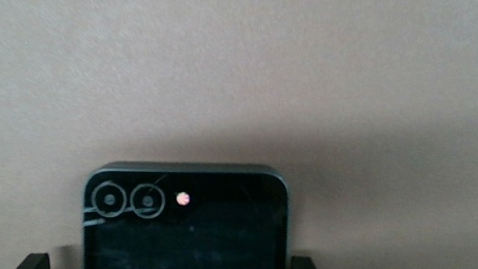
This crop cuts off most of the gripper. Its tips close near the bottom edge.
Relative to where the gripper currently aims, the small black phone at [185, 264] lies one centimetre right and one centimetre up.
